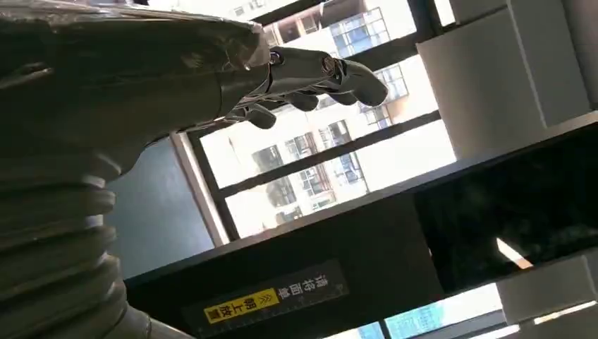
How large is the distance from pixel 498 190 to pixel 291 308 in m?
0.280

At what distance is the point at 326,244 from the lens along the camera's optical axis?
35.6 centimetres

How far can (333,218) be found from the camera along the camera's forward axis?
35.1 cm

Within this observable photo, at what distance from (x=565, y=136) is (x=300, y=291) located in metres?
0.351

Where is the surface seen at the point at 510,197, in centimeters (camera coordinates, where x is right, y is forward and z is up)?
(23.5, 34.1, -3.0)

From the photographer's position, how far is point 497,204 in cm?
34.2

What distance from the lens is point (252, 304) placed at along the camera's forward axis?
0.373m

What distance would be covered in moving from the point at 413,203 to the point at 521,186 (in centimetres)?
12.4

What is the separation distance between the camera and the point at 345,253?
35.7cm

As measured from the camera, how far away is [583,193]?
0.340 metres

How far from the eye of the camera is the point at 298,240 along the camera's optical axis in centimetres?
35.7

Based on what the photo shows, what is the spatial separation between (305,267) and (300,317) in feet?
0.219

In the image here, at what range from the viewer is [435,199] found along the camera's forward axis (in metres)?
0.342

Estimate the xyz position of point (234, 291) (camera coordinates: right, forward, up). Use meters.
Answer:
(-0.085, 0.372, -0.148)

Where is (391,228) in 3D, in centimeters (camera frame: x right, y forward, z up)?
(10.1, 34.9, -6.6)

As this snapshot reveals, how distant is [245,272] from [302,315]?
8.8cm

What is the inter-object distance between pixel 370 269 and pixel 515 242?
0.171 meters

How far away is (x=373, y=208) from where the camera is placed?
34.7 centimetres
